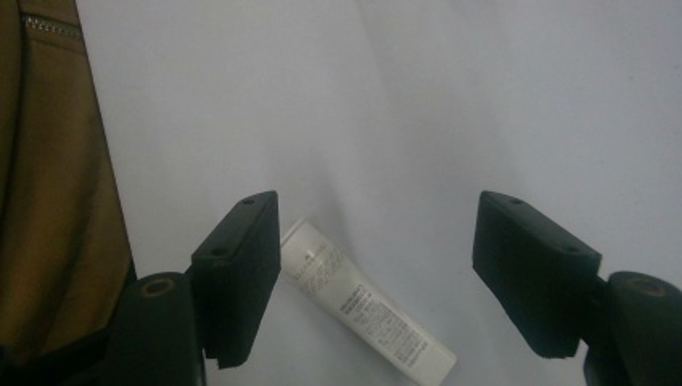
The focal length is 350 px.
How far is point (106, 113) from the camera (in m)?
0.164
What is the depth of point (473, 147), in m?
0.179
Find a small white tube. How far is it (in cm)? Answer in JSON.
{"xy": [362, 307], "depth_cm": 14.1}
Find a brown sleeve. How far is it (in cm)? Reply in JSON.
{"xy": [50, 200], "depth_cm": 18.9}
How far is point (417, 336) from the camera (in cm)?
14.3
